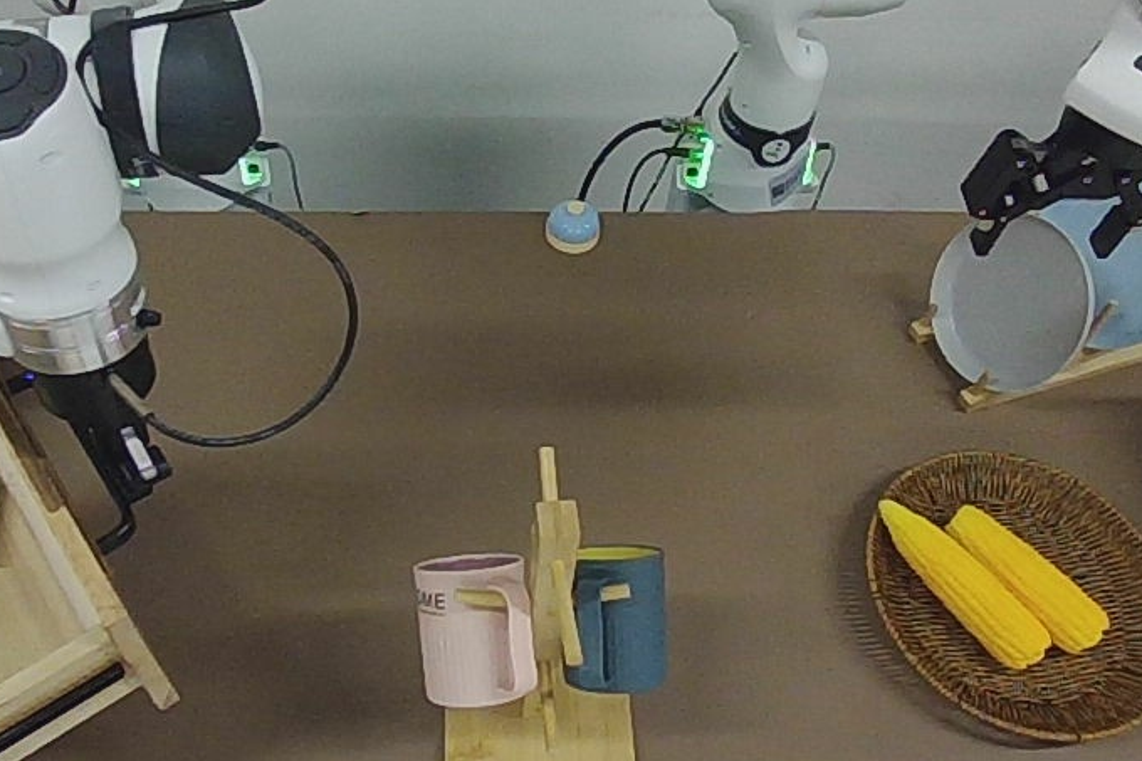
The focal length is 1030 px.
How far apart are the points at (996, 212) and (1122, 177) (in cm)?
7.8
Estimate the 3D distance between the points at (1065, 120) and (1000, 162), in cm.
4.5
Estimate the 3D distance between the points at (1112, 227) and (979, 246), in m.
0.094
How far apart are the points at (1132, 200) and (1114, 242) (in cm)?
5.2
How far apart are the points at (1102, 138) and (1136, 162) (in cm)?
2.6
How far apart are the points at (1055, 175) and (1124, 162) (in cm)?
4.8
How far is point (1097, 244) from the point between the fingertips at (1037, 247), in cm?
4.3
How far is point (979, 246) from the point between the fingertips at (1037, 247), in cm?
5.0
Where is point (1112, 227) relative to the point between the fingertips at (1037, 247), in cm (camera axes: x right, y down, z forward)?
4.4, -1.2, -2.1
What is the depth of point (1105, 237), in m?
0.761
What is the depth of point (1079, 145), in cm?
66.6
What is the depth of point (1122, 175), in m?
0.688
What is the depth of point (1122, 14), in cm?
59.9
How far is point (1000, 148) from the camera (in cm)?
69.8
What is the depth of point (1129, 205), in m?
0.714
